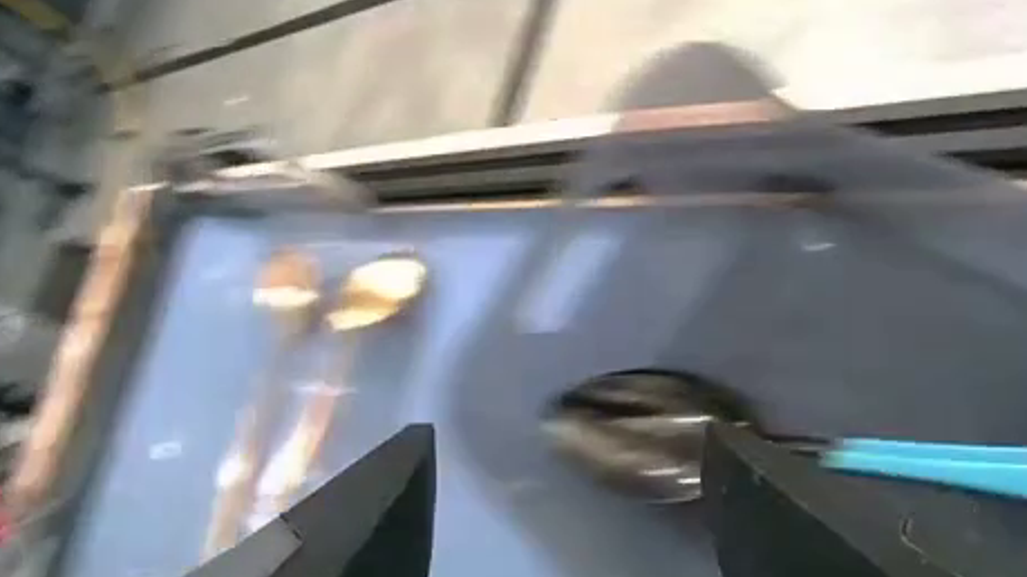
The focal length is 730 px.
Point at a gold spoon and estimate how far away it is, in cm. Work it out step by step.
Location: (383, 285)
Endpoints: (280, 454), (403, 252)
Apparent size = √((403 - 280)² + (454 - 252)²) = 237 px
Real size ≈ 13.5 cm
Distance = focal length · real size / apparent size = 730 · 13.5 / 237 = 41.6 cm
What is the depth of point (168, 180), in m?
0.583
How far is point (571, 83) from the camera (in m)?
1.601
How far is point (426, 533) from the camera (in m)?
0.097
